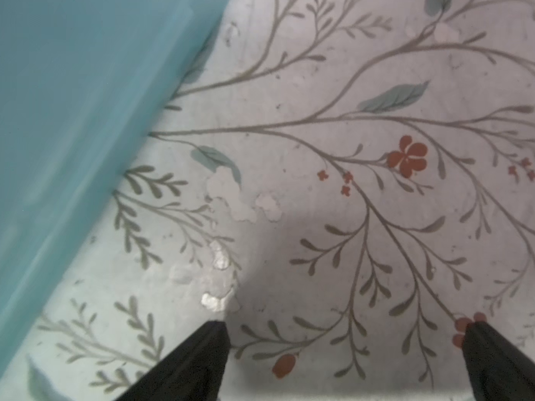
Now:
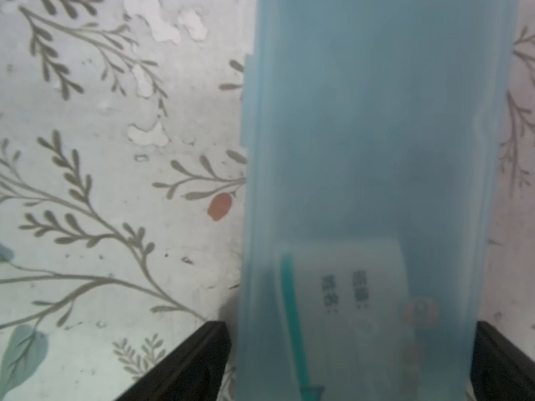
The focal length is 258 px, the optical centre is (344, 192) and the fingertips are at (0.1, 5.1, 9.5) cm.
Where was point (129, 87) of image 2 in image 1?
[206, 259]
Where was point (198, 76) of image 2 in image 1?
[271, 252]
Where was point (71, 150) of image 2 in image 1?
[147, 314]
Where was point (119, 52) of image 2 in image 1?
[199, 229]
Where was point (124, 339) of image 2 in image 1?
out of view
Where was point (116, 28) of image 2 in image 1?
[197, 208]
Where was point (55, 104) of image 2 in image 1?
[134, 273]
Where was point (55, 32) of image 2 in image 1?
[139, 209]
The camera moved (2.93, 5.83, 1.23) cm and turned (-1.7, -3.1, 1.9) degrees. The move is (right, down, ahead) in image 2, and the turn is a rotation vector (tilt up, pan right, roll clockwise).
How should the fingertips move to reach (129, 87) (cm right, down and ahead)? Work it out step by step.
In image 1: (206, 259)
Lens distortion: small
With the camera's turn undone = (206, 259) rotated by (1.7, 3.1, -1.9) degrees = (226, 253)
Shift in y = 253 − 87 = 166 px
Pixels from centre = 253 − 192 = 61 px
Depth = (focal length × move down − pixels from centre × move ahead) / shift = (258 × 5.83 − 61 × 1.23) / 166 = (1504.14 − 75.03) / 166 = 1429.11 / 166 = 8.6 cm
Right of the camera ≈ -7.2 cm
Down from the camera ≈ -3.3 cm
From the fingertips = (right, down, depth) − fingertips = (-7.2, -3.3, 8.6) − (0.1, 5.1, 9.5) = (-7.3, -8.4, -0.9) cm
Would closing now pinch that exact spot? no
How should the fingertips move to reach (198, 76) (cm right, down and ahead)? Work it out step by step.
In image 1: (271, 252)
Lens distortion: small
With the camera's turn undone = (271, 252) rotated by (1.7, 3.1, -1.9) degrees = (288, 245)
Shift in y = 245 − 76 = 169 px
Pixels from centre = 245 − 192 = 53 px
Depth = (focal length × move down − pixels from centre × move ahead) / shift = (258 × 5.83 − 53 × 1.23) / 169 = (1504.14 − 65.19) / 169 = 1438.95 / 169 = 8.5 cm
Right of the camera ≈ -4.8 cm
Down from the camera ≈ -3.6 cm
From the fingertips = (right, down, depth) − fingertips = (-4.8, -3.6, 8.5) − (0.1, 5.1, 9.5) = (-4.9, -8.7, -1.0) cm
Would closing now pinch that exact spot? no
